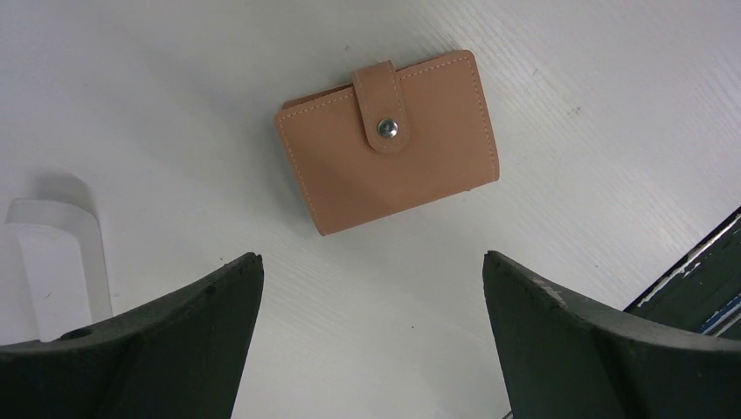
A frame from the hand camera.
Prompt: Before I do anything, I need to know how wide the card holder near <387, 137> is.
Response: 0.102 m

